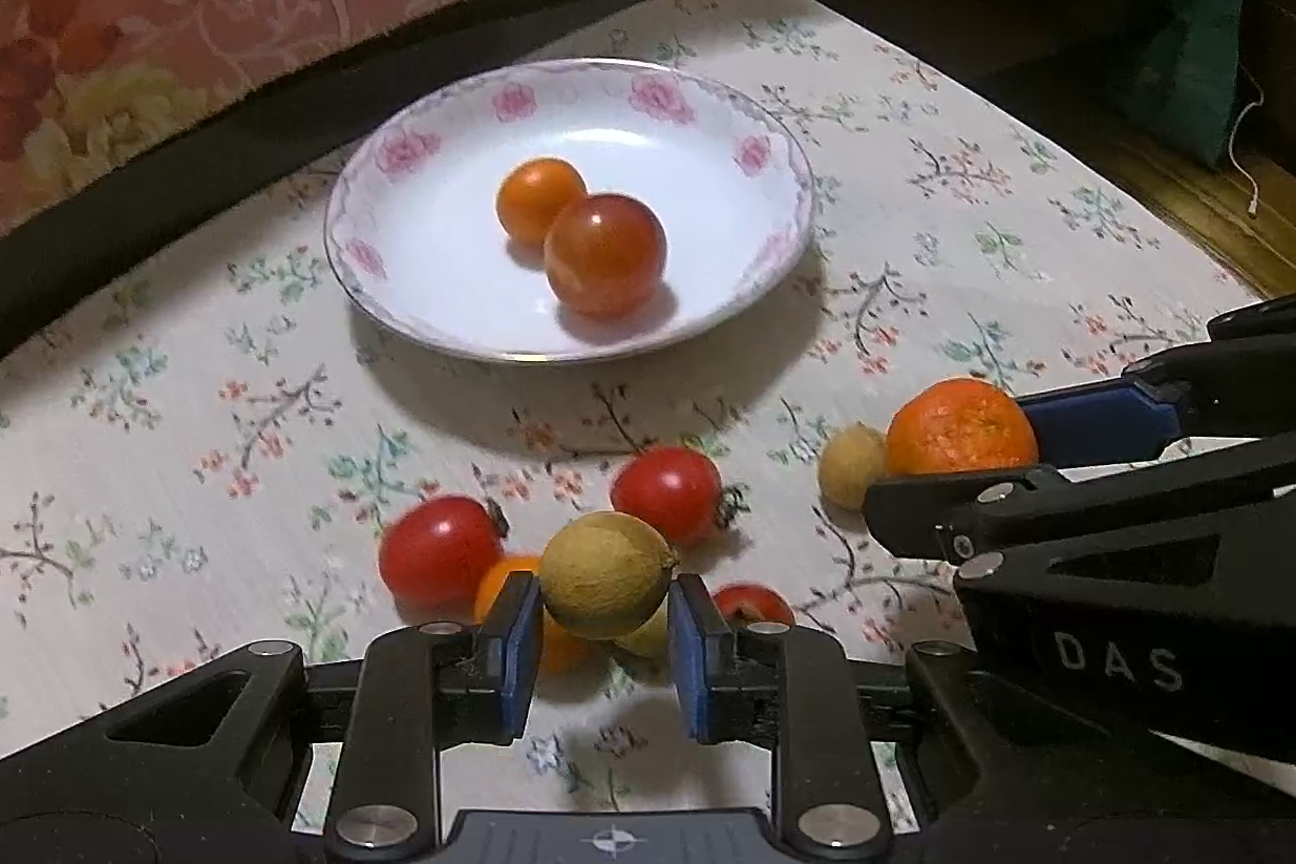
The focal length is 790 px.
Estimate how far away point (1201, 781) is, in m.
0.055
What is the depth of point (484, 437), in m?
0.251
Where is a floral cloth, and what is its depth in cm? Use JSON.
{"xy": [142, 438], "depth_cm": 25.4}
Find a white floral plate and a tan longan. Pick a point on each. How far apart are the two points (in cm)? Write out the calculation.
White floral plate: pixel (750, 163), depth ~ 30.2 cm
Tan longan: pixel (603, 573), depth ~ 14.2 cm
Difference across the image ~ 14.2 cm
Depth difference = 30.2 - 14.2 = 16.0 cm
Straight-line distance = sqrt(difference across the image**2 + depth difference**2) = sqrt(14.2**2 + 16.0**2) = 21.4 cm
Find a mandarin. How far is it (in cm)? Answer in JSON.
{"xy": [961, 427], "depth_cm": 15.8}
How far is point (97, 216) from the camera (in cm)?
28.5
